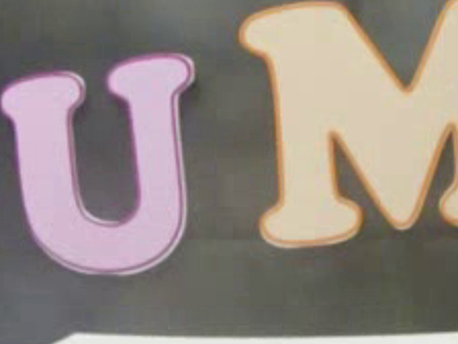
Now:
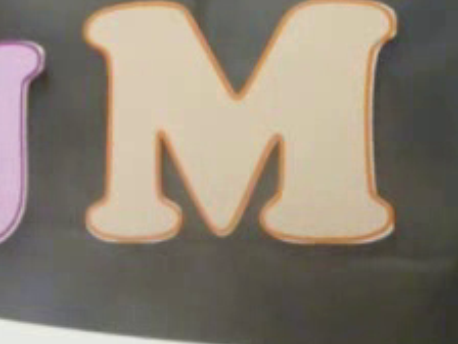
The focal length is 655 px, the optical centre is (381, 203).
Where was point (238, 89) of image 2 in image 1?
[406, 82]
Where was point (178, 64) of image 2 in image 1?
[344, 63]
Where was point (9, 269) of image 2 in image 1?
[167, 288]
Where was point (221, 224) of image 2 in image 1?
[402, 217]
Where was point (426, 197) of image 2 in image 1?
out of view
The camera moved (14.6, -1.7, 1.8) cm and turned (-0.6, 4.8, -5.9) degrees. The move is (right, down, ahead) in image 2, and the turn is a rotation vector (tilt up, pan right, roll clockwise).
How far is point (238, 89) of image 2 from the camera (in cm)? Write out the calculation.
In image 1: (406, 82)
Lens distortion: too large to triangulate
Estimated depth ≈ 73.0 cm
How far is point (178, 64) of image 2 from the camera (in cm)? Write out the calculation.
In image 1: (344, 63)
Lens distortion: too large to triangulate
Estimated depth ≈ 72.5 cm
